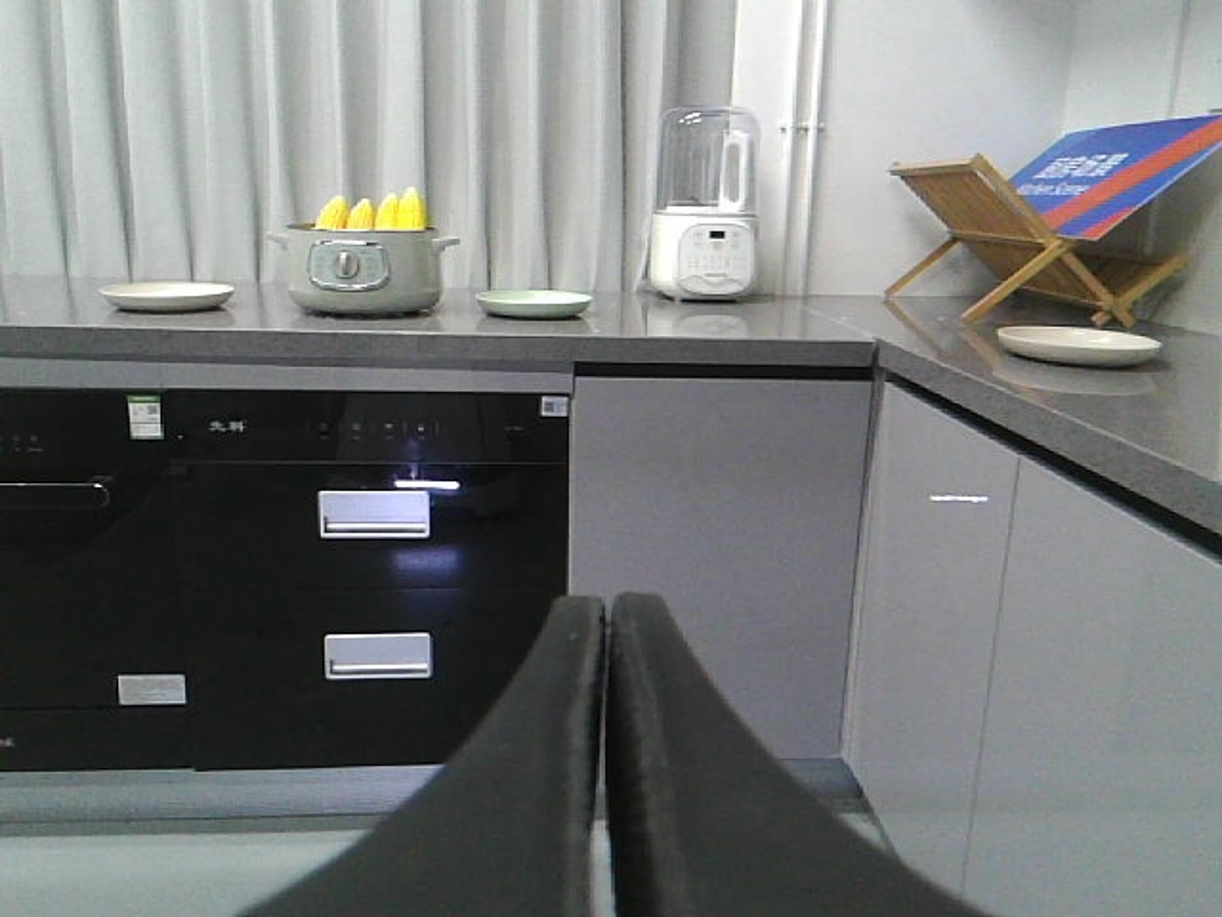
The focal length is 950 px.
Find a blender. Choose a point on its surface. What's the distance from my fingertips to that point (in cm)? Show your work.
Where the fingertips would meet: at (613, 665), depth ≈ 12.0 cm
Blender: at (705, 203), depth ≈ 189.5 cm
Ahead = object depth - fingertip depth = 189.5 - 12.0 = 177.5 cm
Right of the fingertips ≈ 18.6 cm
Down from the fingertips ≈ -48.0 cm
Total distance = √(ahead² + right² + down²) = √(177.5² + 18.6² + (-48.0)²) = 184.8 cm
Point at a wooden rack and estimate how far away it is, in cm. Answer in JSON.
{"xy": [1003, 237], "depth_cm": 173.2}
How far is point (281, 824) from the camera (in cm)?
156.0
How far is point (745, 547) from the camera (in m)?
1.52
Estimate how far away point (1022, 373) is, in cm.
115.1
